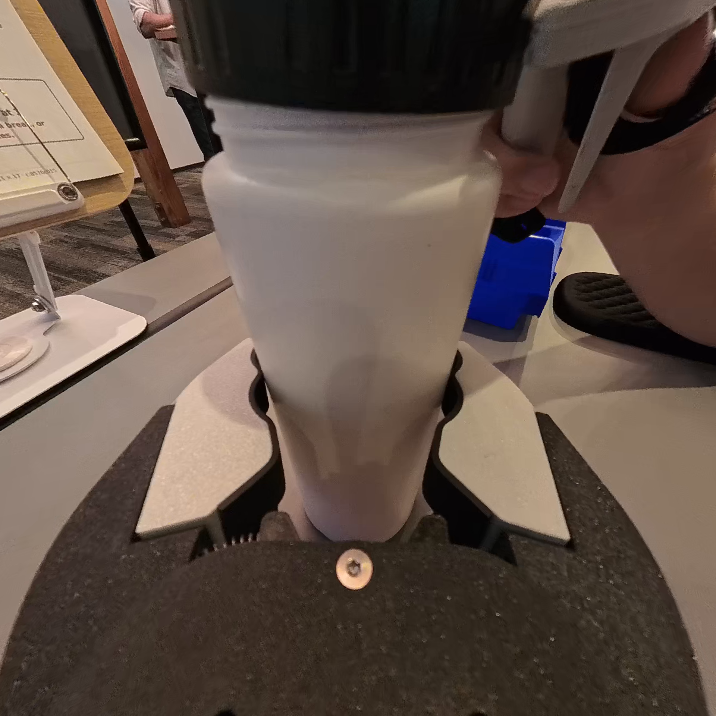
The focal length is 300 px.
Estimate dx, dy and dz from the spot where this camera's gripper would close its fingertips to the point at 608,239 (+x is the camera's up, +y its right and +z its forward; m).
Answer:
(0.068, 0.161, 0.048)

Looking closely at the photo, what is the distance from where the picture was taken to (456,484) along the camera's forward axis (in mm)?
67

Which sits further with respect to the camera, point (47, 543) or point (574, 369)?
point (574, 369)

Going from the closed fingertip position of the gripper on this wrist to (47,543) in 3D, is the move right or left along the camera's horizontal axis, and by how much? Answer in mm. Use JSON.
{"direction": "left", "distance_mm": 182}

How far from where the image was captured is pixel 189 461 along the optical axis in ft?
0.232

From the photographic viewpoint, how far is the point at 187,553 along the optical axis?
5.4 cm

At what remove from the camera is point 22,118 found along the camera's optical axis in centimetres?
22.0

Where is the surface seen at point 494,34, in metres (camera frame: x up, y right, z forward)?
(0.048, 0.020, 0.044)

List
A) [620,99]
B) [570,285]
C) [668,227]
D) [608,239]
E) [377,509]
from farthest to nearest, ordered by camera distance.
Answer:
[570,285]
[608,239]
[668,227]
[377,509]
[620,99]

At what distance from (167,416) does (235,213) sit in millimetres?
58

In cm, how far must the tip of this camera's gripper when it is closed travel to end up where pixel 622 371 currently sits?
28.0

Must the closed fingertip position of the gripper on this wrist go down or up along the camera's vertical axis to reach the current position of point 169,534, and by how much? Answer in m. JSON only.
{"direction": "down", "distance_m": 0.042}

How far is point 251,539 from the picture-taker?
0.235 feet

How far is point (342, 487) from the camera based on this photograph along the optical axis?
119 mm

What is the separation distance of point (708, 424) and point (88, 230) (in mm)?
3820

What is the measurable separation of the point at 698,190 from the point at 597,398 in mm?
160

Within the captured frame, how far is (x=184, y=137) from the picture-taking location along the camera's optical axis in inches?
167.13

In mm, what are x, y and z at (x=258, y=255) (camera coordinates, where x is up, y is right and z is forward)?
(22, -21, 64)

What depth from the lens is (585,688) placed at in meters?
0.038

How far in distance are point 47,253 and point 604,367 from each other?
3421mm

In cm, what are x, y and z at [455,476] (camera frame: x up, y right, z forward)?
(-2.7, 2.2, 6.9)

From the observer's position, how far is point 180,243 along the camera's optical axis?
238.8 cm

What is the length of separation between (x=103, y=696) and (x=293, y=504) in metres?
0.162

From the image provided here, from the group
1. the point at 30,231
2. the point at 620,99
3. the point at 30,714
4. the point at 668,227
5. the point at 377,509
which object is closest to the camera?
the point at 30,714

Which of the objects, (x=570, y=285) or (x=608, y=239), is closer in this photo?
(x=608, y=239)

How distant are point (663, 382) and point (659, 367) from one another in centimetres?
2.2
